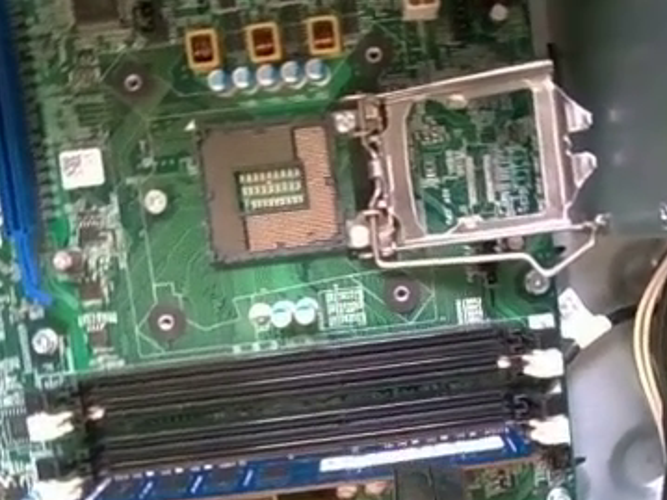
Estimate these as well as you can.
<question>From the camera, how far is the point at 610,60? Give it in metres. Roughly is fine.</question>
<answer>Estimated at 0.19 metres.</answer>
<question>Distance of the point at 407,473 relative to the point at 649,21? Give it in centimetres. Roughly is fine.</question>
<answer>Around 11 centimetres, point to point.</answer>
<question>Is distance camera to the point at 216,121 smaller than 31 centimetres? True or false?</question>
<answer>true</answer>
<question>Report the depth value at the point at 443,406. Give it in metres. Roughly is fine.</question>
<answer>Depth: 0.23 metres.</answer>
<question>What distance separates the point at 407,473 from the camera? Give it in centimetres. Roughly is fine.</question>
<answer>Roughly 16 centimetres.</answer>
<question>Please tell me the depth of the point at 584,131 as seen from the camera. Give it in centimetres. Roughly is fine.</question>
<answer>Depth: 21 centimetres.</answer>
